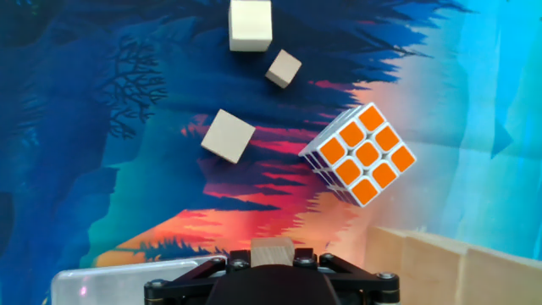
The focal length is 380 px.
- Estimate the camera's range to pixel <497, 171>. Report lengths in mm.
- about 354 millimeters
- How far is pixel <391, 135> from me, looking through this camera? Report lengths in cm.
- about 27.7 centimeters
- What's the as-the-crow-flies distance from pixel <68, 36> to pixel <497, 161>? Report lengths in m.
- about 0.380 meters
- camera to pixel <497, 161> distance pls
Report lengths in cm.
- about 35.4 centimeters
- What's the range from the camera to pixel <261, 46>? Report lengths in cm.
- about 30.2 centimeters
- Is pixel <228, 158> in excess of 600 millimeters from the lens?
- no
